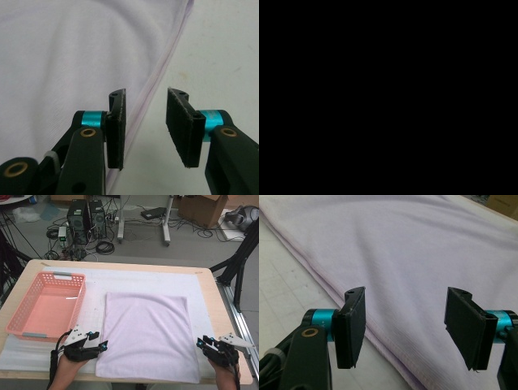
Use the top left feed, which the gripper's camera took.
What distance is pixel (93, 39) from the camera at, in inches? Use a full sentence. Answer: Pixel (93, 39) is at a depth of 9in.
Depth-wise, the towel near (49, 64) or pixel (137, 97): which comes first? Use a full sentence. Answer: Between the towel near (49, 64) and pixel (137, 97), the one closer to the camera is pixel (137, 97).
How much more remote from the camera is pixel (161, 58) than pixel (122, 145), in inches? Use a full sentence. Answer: The depth of pixel (161, 58) minus the depth of pixel (122, 145) comes out to 4in.
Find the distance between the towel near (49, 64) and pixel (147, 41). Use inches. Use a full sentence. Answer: distance from the towel near (49, 64) to pixel (147, 41) is roughly 5in
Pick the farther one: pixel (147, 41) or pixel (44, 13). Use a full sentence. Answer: Depth comparison of pixel (147, 41) and pixel (44, 13): the farther is pixel (44, 13).
